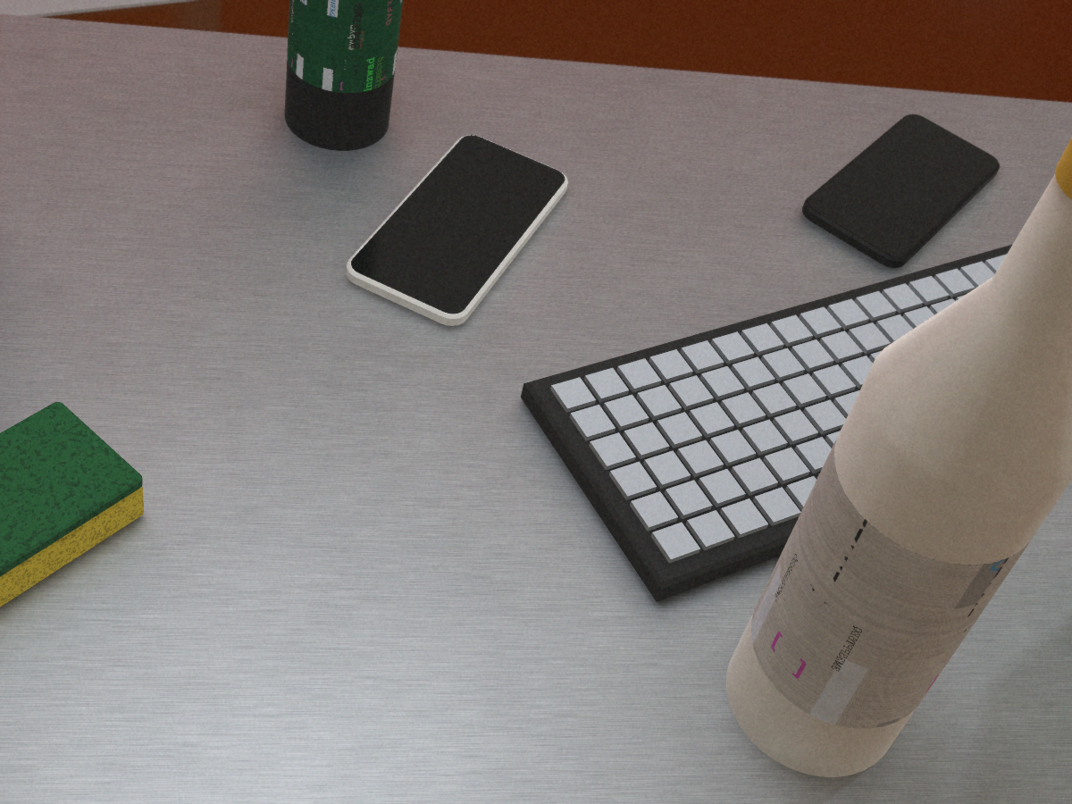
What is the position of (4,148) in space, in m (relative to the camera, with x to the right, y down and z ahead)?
(-0.284, -0.135, 0.782)

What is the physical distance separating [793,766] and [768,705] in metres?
0.033

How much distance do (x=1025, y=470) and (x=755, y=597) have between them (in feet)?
0.703

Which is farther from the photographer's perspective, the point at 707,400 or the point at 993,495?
the point at 707,400

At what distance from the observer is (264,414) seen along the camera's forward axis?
0.688 meters

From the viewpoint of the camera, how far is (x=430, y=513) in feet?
2.180

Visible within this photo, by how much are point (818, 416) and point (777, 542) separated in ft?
0.274

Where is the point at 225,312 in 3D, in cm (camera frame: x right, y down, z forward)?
(-15.4, -4.5, 72.8)

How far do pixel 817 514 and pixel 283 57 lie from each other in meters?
0.495

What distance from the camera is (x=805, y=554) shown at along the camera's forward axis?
21.38 inches

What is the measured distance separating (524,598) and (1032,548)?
255 mm

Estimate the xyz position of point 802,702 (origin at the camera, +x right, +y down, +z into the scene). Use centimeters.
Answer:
(10.5, 11.8, 57.5)

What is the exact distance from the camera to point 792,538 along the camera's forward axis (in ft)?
1.836

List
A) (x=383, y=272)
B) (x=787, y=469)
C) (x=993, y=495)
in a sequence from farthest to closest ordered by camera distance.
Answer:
1. (x=383, y=272)
2. (x=787, y=469)
3. (x=993, y=495)

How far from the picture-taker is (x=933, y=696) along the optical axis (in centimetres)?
64.2

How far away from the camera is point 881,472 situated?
1.604 ft

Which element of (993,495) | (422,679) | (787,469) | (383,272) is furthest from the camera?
(383,272)

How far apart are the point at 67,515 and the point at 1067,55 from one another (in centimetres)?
246.3

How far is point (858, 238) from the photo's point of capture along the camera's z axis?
2.751 feet

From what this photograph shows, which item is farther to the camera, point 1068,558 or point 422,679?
point 1068,558

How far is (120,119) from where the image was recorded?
0.814 meters

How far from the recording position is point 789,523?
2.220ft
